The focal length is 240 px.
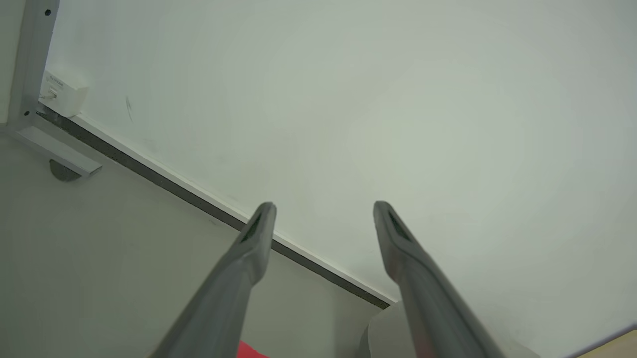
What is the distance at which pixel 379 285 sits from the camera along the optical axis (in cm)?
95.2

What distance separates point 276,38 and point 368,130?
0.312m

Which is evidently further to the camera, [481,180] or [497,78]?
[481,180]

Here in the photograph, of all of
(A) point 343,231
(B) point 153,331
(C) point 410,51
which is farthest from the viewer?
(A) point 343,231

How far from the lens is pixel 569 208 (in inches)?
30.30

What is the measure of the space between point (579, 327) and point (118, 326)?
74.16 inches

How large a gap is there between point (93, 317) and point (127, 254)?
14.8cm

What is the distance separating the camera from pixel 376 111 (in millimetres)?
623

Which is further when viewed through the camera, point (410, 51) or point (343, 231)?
point (343, 231)

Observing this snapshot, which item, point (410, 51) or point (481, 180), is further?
point (481, 180)

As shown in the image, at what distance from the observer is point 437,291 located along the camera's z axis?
0.065m

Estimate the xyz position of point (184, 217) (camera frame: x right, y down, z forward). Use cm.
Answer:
(-39.7, 8.2, 71.1)

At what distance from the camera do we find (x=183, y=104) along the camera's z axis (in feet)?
1.995

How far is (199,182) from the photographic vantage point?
72.0cm

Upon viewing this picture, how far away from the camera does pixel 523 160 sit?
0.687m

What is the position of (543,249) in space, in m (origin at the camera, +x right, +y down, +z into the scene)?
(0.826, 0.219, 0.858)

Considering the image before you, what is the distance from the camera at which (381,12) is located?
0.517 meters

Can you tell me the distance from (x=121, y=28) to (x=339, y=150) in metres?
0.589

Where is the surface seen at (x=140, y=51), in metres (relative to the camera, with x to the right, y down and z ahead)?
(-0.419, -0.325, 0.547)

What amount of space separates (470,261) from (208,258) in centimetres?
89.7

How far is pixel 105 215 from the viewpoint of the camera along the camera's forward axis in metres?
0.562

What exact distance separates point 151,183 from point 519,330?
5.497 ft

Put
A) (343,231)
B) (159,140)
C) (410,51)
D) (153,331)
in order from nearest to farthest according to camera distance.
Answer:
1. (153,331)
2. (410,51)
3. (159,140)
4. (343,231)
